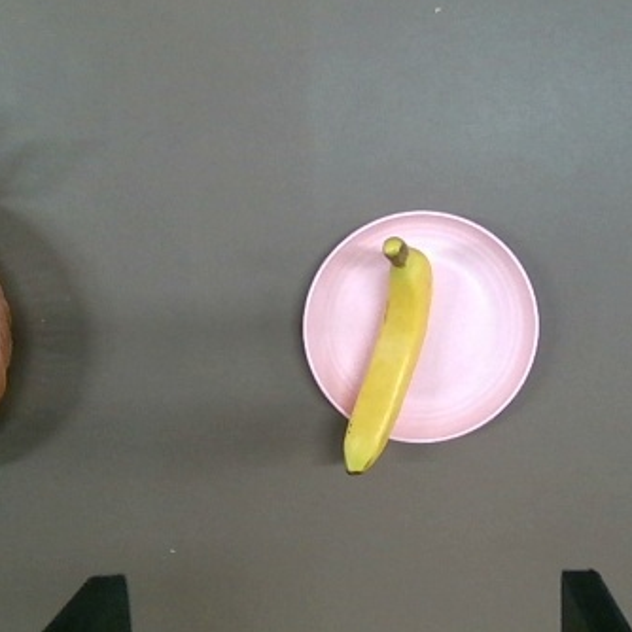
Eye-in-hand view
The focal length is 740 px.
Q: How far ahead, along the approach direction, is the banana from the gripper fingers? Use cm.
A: 43 cm
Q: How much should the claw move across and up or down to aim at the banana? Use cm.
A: 2 cm right, 0 cm up
